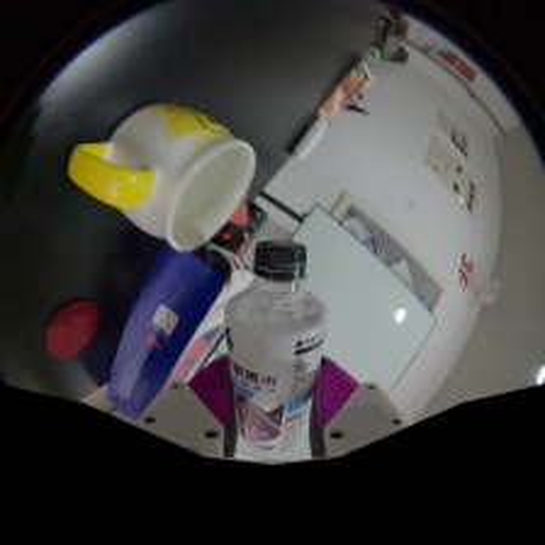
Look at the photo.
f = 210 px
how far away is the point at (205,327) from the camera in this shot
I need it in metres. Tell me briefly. Measured from the camera, the point at (205,327) is 0.399 metres away.
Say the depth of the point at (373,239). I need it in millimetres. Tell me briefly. The point at (373,239) has a depth from the camera of 1200 millimetres.
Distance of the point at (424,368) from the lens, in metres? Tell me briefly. The depth of the point at (424,368) is 1.220 metres.
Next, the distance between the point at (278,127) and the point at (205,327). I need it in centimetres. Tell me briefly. A string stretched from the point at (278,127) to the point at (205,327) would measure 39.6 centimetres.
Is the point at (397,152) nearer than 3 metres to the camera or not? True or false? true
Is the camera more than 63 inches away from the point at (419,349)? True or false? false
